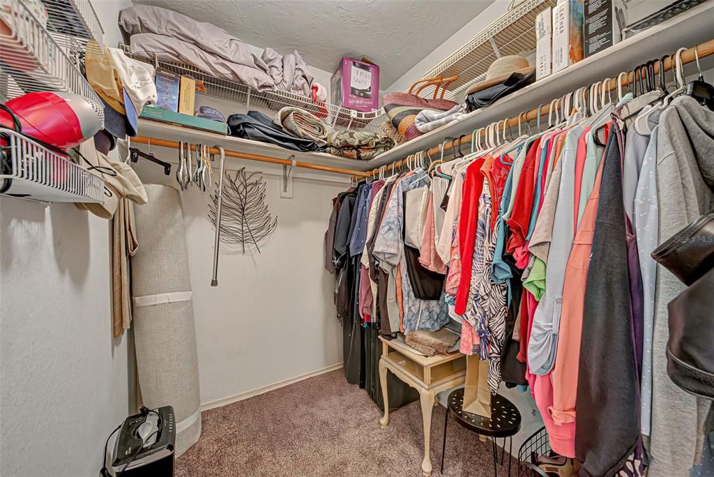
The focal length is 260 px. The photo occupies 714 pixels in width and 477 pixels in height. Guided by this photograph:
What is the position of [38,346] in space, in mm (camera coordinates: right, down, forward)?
(-659, 224, 537)

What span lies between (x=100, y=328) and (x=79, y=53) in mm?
855

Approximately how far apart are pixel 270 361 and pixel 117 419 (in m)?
0.98

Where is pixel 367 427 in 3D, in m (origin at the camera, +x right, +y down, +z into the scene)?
(0.06, 1.14, 1.57)

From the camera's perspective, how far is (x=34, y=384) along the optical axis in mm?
512

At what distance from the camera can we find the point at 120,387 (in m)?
1.13

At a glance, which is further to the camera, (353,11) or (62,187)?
(353,11)

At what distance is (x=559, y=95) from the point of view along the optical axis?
1.01 metres

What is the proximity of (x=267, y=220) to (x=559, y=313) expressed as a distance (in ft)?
5.72

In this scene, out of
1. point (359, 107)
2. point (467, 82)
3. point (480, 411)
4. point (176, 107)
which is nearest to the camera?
point (480, 411)

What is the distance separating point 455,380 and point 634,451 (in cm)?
86

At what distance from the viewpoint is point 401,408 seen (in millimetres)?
1733

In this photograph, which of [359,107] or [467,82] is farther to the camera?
[359,107]

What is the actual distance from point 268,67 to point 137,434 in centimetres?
197

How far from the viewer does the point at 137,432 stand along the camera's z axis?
91 cm

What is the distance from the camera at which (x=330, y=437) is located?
1487mm

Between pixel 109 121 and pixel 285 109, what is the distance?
105 cm

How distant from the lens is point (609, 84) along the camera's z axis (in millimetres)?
812

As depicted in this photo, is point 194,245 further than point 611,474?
Yes

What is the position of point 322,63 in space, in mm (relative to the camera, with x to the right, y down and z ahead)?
(-275, -1393, 2068)

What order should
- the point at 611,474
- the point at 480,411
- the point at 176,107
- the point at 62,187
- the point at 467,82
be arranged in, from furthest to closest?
the point at 467,82 → the point at 176,107 → the point at 480,411 → the point at 611,474 → the point at 62,187

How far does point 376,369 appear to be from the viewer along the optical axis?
177 cm

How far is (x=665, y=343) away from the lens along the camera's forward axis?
52 centimetres
